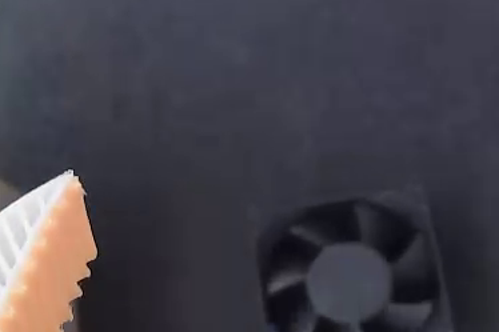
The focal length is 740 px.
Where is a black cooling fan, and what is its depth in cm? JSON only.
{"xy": [351, 274], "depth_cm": 35.8}
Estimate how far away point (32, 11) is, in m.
0.49
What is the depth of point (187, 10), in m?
0.47
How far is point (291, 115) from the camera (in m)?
0.43
